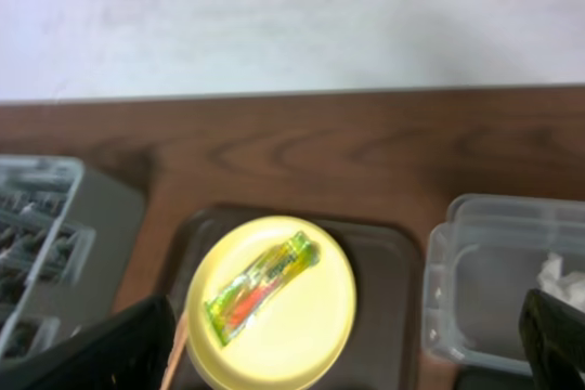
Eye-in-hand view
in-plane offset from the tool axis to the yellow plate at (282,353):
0.06 m left; 0.23 m down.
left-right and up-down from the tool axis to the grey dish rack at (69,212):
0.29 m left; 0.10 m down.
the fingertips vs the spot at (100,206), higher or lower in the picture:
Lower.
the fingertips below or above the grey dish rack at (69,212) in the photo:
Below.
